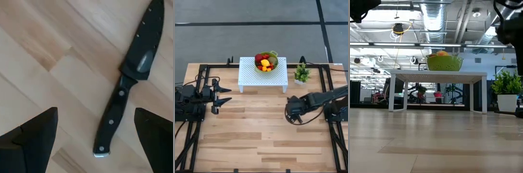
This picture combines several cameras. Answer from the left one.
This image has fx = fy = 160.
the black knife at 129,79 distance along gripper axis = 3 inches
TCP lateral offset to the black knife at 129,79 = 2 inches to the right
